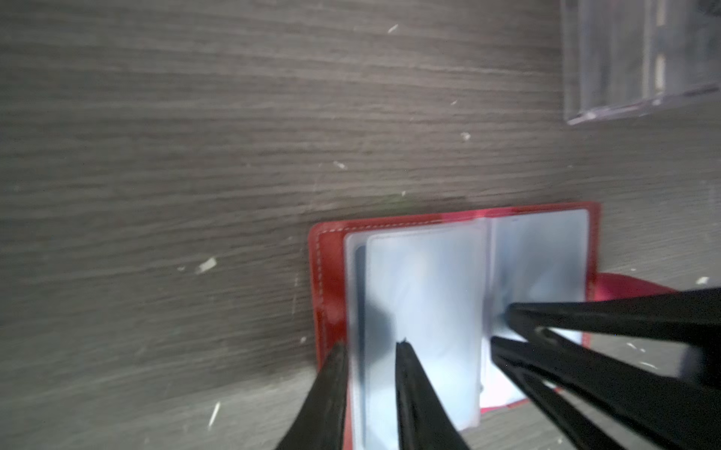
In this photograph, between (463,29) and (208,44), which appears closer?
(208,44)

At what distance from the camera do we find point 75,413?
88 millimetres

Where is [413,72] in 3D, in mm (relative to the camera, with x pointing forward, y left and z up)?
(108, -20, 58)

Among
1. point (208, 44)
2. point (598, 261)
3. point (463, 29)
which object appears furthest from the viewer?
point (598, 261)

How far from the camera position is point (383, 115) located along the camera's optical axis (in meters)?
0.106

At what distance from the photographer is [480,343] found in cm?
12.7

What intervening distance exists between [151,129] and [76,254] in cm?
4.6

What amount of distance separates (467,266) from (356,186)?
63mm

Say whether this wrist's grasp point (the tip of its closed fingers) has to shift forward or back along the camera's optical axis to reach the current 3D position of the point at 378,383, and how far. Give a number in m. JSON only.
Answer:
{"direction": "forward", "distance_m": 0.020}

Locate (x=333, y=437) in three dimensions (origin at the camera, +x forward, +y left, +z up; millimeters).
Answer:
(68, 9, -56)

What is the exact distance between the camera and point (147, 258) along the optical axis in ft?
0.292

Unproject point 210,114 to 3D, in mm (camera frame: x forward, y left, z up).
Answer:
(90, 56, 34)

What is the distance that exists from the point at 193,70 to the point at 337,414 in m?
0.114

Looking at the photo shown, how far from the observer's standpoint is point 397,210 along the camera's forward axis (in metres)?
0.113

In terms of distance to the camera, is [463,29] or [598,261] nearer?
[463,29]

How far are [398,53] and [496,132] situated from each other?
0.193ft

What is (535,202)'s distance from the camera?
0.134m

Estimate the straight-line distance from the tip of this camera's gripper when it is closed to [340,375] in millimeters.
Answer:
20

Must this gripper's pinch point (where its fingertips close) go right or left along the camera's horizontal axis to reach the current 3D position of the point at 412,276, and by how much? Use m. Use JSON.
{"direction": "right", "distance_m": 0.021}

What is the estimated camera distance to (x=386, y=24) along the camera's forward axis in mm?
103

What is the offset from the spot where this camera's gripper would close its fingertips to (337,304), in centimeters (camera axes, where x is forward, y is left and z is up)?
(1.4, 1.2, 1.6)

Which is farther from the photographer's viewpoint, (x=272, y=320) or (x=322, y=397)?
(x=272, y=320)

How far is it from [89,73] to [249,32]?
0.167ft

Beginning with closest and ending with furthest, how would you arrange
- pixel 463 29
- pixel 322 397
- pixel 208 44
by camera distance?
pixel 322 397 → pixel 208 44 → pixel 463 29

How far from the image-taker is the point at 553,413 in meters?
0.100

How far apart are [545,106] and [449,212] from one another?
0.074 meters

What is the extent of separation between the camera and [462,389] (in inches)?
5.04
